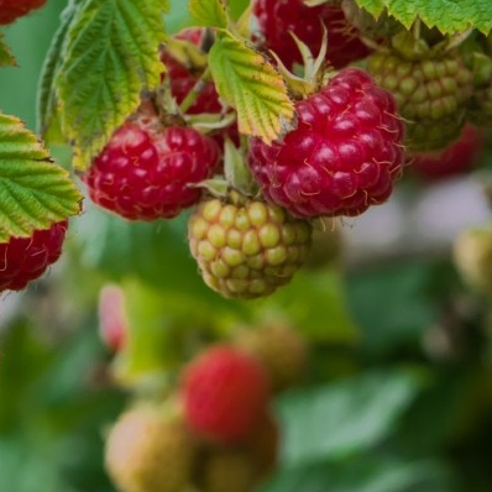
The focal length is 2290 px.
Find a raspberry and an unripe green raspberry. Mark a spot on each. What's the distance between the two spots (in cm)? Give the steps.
Raspberry: pixel (334, 151), depth ≈ 30.3 cm
Unripe green raspberry: pixel (247, 246), depth ≈ 31.5 cm
Gap in the image plane ≈ 1.7 cm
Depth gap = 31.5 - 30.3 = 1.2 cm
Distance = sqrt(gap in the image plane^2 + depth gap^2) = sqrt(1.7^2 + 1.2^2) = 2.1 cm
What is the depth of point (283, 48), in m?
0.328
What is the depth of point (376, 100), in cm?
30.9
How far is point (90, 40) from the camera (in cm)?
31.8
